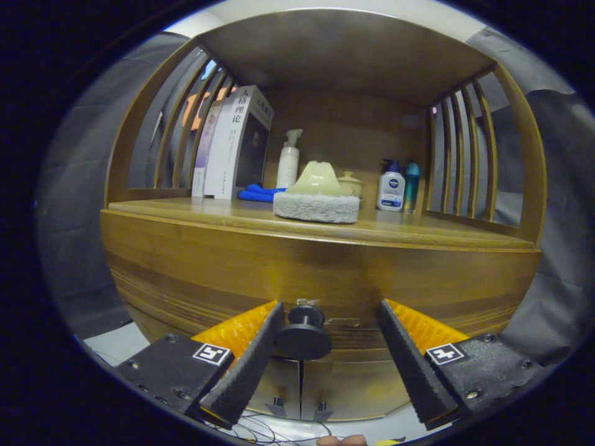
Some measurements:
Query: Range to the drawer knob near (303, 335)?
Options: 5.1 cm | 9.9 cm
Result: 9.9 cm
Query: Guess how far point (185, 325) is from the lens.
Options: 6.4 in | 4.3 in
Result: 6.4 in
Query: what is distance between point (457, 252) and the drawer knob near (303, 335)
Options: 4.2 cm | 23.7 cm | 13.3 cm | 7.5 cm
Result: 13.3 cm
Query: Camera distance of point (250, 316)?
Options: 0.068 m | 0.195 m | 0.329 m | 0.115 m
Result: 0.115 m
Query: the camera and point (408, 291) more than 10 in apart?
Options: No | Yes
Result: No
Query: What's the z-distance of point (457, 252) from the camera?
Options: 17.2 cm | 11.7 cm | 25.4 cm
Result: 11.7 cm
